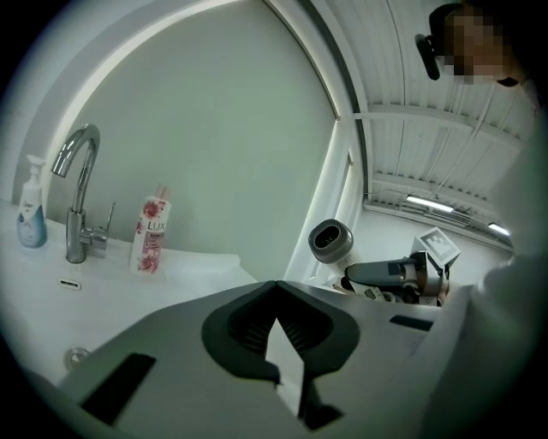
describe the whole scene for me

A fisheye view over a white sink with a chrome faucet, a pump bottle and a pink-and-white bottle on its ledge, with a big pale panel behind. Grey and black devices are on the right, under a white ribbed ceiling with strip lights. A dark gripper is in the foreground, and part of a person shows at the top right.

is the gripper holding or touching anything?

nothing I can clearly make out

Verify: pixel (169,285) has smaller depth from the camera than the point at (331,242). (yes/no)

No.

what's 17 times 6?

102

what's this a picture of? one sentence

A wide-angle gripper camera view of a white sink area with a curved faucet and two bottles, plus some grey and black equipment to the right.

